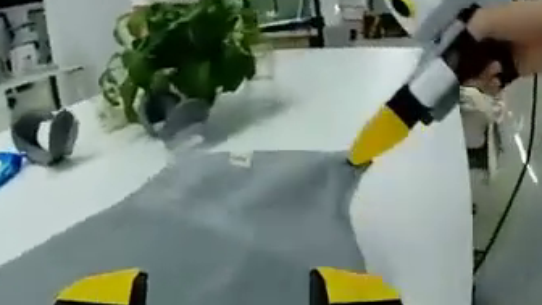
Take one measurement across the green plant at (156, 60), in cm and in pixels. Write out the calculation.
Actual size ~ 38.4 cm
Edge pixels: (100, 76), (259, 33)
Apparent size = sqrt((259 - 100)**2 + (76 - 33)**2) = 165 px
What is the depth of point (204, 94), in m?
0.640
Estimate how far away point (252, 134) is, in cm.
63.8
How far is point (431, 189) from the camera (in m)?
0.368
